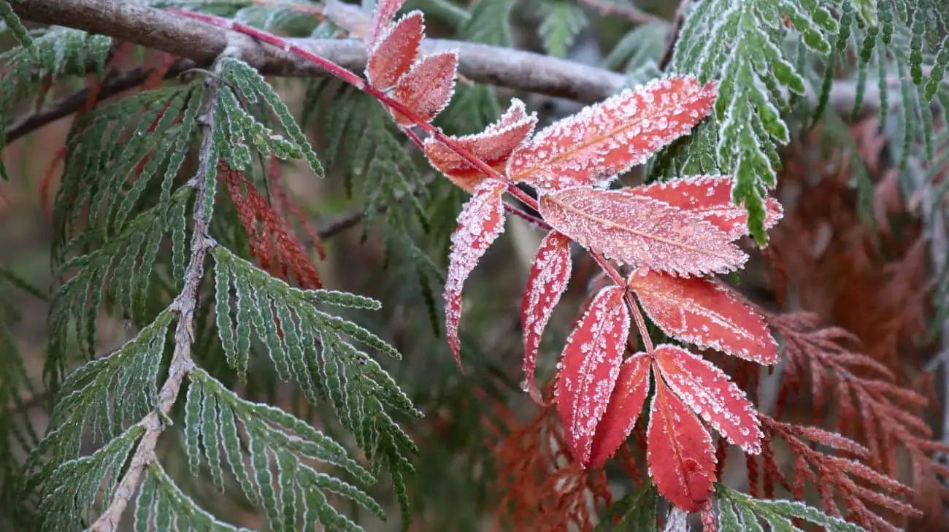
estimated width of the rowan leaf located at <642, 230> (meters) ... 0.014
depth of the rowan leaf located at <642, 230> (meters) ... 0.201
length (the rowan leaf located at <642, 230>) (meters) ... 0.042
